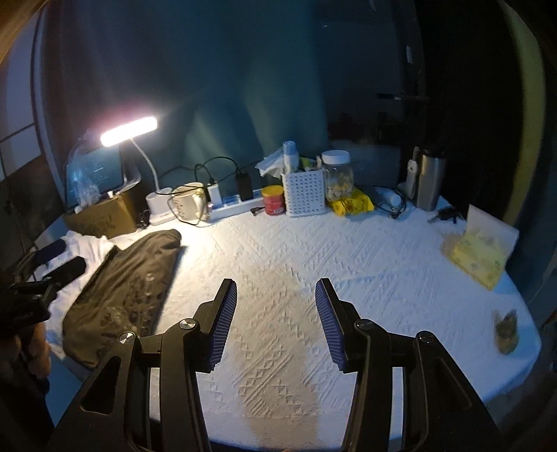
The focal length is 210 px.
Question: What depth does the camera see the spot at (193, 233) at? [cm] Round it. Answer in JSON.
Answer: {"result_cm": 54}

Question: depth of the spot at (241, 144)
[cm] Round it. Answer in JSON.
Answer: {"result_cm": 55}

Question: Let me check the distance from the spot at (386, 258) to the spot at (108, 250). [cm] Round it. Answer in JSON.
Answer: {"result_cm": 68}

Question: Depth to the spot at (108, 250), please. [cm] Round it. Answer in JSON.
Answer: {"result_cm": 45}

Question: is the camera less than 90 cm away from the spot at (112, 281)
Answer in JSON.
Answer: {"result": true}

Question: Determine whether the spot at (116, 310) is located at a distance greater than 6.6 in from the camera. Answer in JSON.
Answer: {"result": true}

